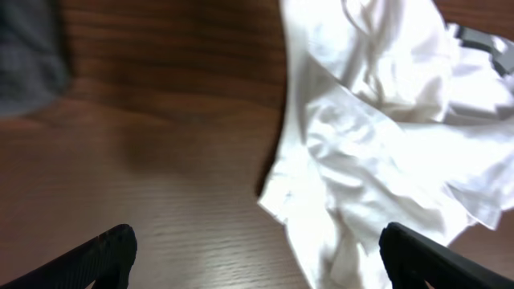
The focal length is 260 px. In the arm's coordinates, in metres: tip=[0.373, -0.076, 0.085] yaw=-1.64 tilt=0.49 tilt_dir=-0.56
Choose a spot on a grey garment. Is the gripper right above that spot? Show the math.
Grey garment: at (34, 71)
Going straight down, the gripper lands at: (224, 187)
Offset right in the picture: about -0.107 m
Offset up in the picture: about 0.071 m
Picture right, in the arm's axes = (cos(yaw), sin(yaw)) = (cos(-1.64), sin(-1.64)) = (-0.069, -0.998)
Picture up, in the arm's axes = (-sin(yaw), cos(yaw)) = (0.998, -0.069)
Move = offset right * picture right + offset up * picture up = -0.107 * (-0.069, -0.998) + 0.071 * (0.998, -0.069) = (0.078, 0.102) m
Target = tip + move = (0.373, -0.076) + (0.078, 0.102) = (0.451, 0.026) m
Length of the move = sqrt(0.078^2 + 0.102^2) = 0.128 m
Lined up (within 0.02 m)? 0.128 >= 0.02, so no
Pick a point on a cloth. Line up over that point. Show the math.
Cloth: at (389, 159)
Going straight down, the gripper lands at: (224, 187)
Offset right in the picture: about 0.112 m
Offset up in the picture: about 0.022 m
Picture right, in the arm's axes = (cos(yaw), sin(yaw)) = (cos(-1.64), sin(-1.64)) = (-0.069, -0.998)
Picture up, in the arm's axes = (-sin(yaw), cos(yaw)) = (0.998, -0.069)
Move = offset right * picture right + offset up * picture up = 0.112 * (-0.069, -0.998) + 0.022 * (0.998, -0.069) = (0.014, -0.113) m
Target = tip + move = (0.373, -0.076) + (0.014, -0.113) = (0.387, -0.189) m
Length of the move = sqrt(0.014^2 + (-0.113)^2) = 0.114 m
Already lined up (within 0.02 m)? 0.114 >= 0.02, so no
